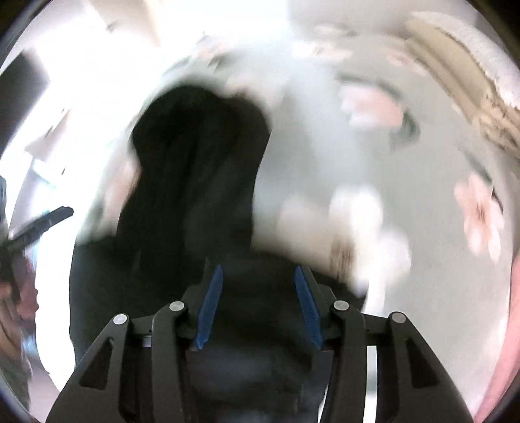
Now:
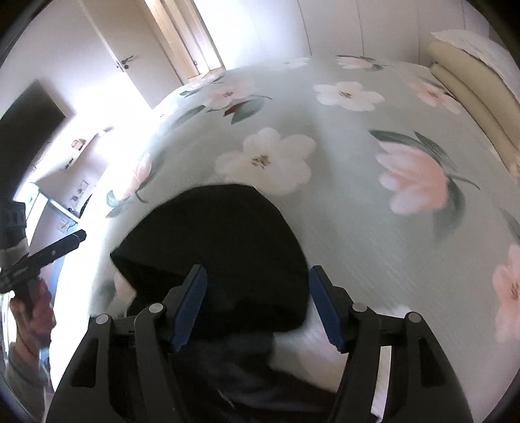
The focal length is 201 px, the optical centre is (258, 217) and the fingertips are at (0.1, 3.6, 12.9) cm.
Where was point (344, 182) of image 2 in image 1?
[310, 108]
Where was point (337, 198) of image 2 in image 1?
[303, 118]
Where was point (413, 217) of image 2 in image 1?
[370, 133]
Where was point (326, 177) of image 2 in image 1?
[293, 104]
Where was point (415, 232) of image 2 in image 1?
[372, 145]
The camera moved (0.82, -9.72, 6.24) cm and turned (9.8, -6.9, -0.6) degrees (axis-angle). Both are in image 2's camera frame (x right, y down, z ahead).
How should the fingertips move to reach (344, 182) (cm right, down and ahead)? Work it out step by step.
In image 1: (310, 108)
Lens distortion: too large to triangulate
Estimated depth ≈ 29.7 cm
Right of the camera ≈ 13.8 cm
Down from the camera ≈ -5.6 cm
From the fingertips = (right, down, depth) − fingertips = (13.8, -5.6, 29.7) − (0.1, 3.6, 12.9) = (13.7, -9.2, 16.8) cm
Would the fingertips close on that exact spot? no
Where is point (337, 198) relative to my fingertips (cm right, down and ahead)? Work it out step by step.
In image 1: (303, 118)
Lens distortion: too large to triangulate
Estimated depth ≈ 28.7 cm
Right of the camera ≈ 12.1 cm
Down from the camera ≈ -2.9 cm
From the fingertips = (right, down, depth) − fingertips = (12.1, -2.9, 28.7) − (0.1, 3.6, 12.9) = (12.0, -6.5, 15.8) cm
Would the fingertips close on that exact spot? no
